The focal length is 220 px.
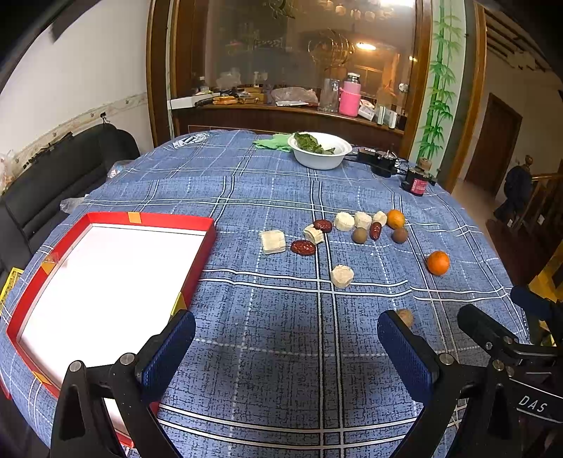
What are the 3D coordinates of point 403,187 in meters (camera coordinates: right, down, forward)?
(0.285, -0.148, 0.443)

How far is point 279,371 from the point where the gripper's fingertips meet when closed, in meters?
0.071

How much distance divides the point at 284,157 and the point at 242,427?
0.524m

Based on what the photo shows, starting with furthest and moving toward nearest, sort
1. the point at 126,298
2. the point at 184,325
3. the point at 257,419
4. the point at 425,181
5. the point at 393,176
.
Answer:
the point at 393,176
the point at 425,181
the point at 126,298
the point at 257,419
the point at 184,325

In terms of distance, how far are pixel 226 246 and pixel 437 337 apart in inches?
10.71

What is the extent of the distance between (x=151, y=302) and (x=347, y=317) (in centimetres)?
20.1

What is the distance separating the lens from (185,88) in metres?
0.898

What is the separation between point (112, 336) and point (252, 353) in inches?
5.60

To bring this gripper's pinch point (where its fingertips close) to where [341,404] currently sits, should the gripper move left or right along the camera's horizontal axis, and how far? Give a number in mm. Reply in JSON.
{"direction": "right", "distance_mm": 47}

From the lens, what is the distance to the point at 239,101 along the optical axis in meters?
0.821

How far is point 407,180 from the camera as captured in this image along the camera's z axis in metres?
0.425

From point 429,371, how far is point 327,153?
49.0cm

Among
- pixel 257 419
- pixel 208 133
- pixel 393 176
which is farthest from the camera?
pixel 208 133

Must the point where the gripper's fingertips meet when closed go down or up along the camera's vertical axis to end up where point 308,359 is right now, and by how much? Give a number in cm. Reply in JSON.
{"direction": "down", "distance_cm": 5.9}

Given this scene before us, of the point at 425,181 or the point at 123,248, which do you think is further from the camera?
the point at 425,181

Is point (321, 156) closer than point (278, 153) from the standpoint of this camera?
Yes

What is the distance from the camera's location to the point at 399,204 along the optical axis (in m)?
0.357

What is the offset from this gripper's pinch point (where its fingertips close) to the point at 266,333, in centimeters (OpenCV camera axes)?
(-1.5, 4.0, 5.5)

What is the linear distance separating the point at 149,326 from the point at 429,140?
1121 mm

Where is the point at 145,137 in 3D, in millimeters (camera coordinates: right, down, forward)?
(-997, -820, 1181)

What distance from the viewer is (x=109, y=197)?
0.334 meters

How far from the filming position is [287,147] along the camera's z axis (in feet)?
1.756

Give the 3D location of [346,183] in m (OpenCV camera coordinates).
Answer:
(0.129, -0.136, 0.415)

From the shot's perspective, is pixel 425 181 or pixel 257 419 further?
pixel 425 181

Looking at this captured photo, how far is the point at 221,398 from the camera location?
0.137 metres

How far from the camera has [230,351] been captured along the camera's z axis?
16.8cm

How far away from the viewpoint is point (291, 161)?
0.481 meters
